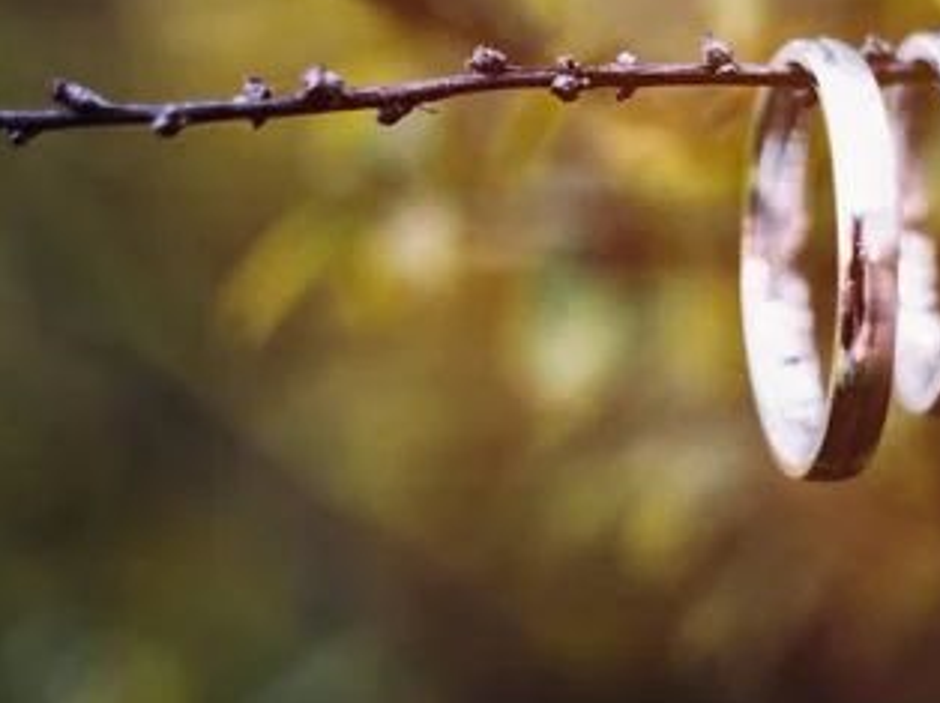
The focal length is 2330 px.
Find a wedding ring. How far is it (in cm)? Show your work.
Location: (860, 267)
Endpoints: (818, 477), (824, 40)
Size in the image = √((824 − 818)² + (477 − 40)²) = 437 px
True size ≈ 2.1 cm
Distance = focal length × true size ÷ size in the image = 2330 × 2.1 ÷ 437 = 11.2 cm
